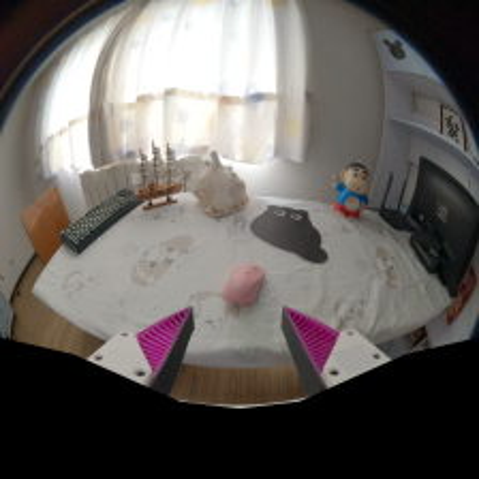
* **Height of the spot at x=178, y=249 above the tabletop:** 0.000 metres.
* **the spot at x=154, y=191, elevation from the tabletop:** 0.064 metres.
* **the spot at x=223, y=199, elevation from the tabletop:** 0.052 metres.
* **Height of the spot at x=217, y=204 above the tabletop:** 0.033 metres.
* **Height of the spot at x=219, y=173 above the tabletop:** 0.124 metres.
